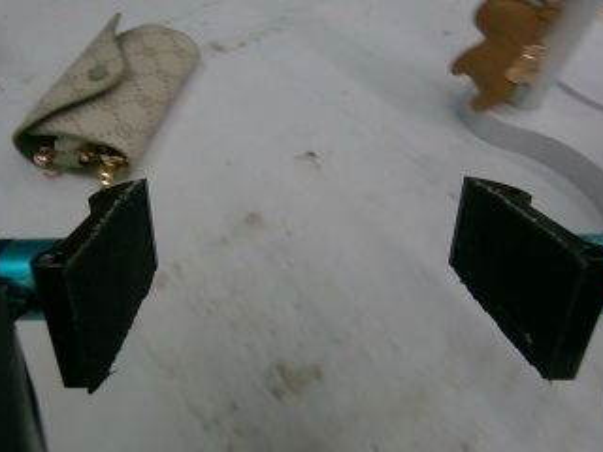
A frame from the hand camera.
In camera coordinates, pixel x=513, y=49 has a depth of 19.8 cm.
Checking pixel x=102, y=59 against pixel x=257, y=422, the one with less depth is pixel x=257, y=422.
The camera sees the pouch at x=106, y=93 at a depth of 20.4 cm.
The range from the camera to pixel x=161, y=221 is 19.3 cm.
